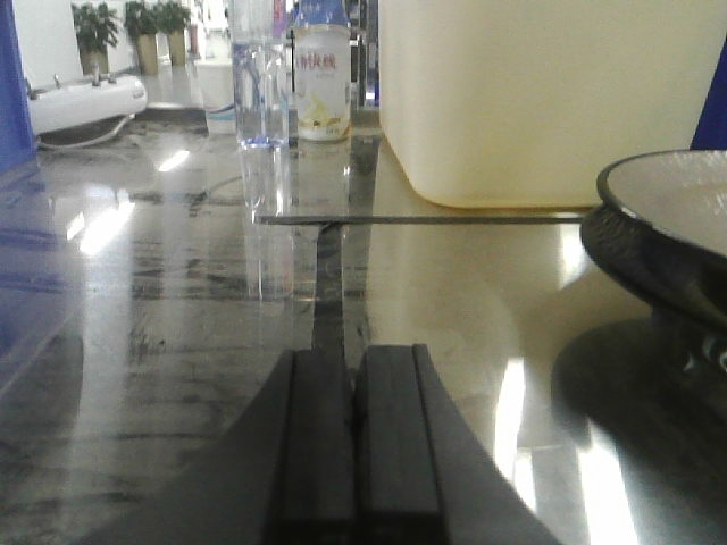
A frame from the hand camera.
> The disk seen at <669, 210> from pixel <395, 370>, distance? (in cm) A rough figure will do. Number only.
26
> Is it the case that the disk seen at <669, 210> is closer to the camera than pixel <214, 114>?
yes
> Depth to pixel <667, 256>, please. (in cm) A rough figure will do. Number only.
22
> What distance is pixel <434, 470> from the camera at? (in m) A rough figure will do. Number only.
0.08
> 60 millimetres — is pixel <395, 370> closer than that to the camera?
no
